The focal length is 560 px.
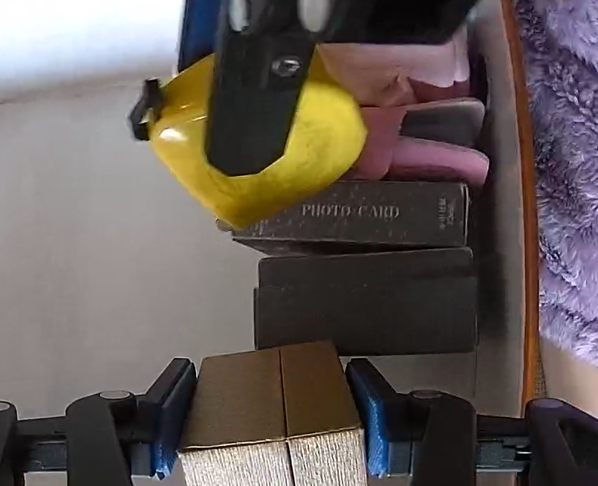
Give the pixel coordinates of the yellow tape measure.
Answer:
(318, 149)

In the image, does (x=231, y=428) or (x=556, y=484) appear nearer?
(x=556, y=484)

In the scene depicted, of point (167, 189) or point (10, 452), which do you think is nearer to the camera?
point (10, 452)

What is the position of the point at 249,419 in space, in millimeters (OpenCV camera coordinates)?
(-10, 38, 116)

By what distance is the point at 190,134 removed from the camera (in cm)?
12.6

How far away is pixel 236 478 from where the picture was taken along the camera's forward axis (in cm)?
10.9

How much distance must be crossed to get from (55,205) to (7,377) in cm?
10.0

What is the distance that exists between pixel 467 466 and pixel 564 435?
0.073 ft

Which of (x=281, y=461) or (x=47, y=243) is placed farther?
(x=47, y=243)

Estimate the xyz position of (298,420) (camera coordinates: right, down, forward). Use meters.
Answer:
(0.000, 0.038, 0.114)

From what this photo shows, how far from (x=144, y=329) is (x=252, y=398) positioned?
14.8cm

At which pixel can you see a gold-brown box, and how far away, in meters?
[273,402], 0.122 meters

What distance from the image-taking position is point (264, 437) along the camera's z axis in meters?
0.11

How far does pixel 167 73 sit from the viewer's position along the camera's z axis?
0.28 metres

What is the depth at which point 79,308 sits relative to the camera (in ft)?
0.88

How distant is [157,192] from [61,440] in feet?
0.63

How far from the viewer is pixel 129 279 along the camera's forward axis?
0.865ft

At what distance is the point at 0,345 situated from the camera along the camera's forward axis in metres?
0.27

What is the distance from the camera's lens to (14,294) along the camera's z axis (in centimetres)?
27.7
